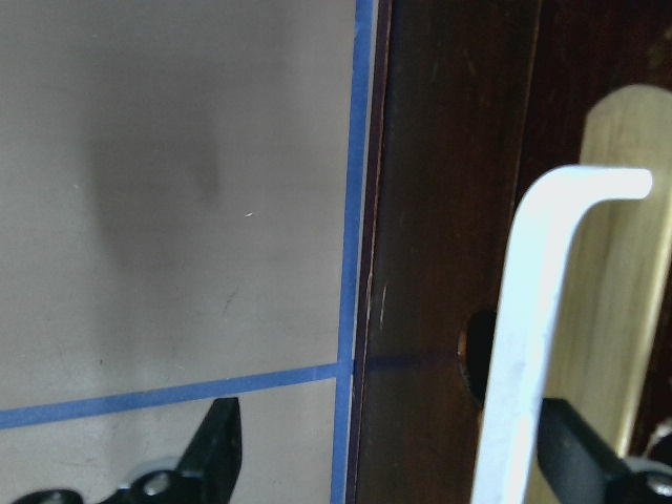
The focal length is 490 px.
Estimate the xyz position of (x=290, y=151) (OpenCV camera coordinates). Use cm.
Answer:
(-2.9, -5.2, 25.9)

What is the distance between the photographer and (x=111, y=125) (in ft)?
0.736

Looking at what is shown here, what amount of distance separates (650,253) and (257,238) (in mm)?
189

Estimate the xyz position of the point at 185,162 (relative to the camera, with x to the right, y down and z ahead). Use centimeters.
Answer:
(-7.8, -4.3, 24.1)

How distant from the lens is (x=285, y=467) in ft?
1.014

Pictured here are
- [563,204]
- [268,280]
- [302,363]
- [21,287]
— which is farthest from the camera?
[302,363]

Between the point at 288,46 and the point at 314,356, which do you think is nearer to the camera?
the point at 288,46

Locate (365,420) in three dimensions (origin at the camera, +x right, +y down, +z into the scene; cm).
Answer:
(1.3, 10.3, 29.9)

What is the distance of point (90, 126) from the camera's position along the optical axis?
221 millimetres

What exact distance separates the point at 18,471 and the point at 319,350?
167mm

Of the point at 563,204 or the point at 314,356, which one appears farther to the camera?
the point at 314,356

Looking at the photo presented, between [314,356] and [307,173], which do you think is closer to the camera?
[307,173]

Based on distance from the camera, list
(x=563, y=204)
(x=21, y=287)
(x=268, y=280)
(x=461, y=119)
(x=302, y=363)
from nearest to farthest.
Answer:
(x=563, y=204), (x=461, y=119), (x=21, y=287), (x=268, y=280), (x=302, y=363)

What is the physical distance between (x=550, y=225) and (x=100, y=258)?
0.676 ft

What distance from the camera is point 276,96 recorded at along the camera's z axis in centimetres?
24.9

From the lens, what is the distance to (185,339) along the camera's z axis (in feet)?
0.866

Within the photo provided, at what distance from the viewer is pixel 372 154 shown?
269 mm

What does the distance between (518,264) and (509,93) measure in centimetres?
8.7

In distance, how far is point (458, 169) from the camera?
0.698ft

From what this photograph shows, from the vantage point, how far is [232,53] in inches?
9.29

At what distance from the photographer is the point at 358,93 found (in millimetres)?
263

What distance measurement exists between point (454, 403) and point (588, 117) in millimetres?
142

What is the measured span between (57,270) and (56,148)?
57 millimetres
